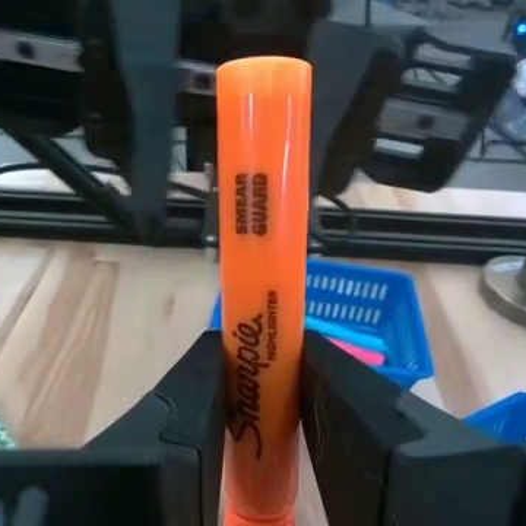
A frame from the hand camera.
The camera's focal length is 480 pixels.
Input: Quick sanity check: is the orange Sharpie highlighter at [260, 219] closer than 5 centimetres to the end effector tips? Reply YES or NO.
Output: YES.
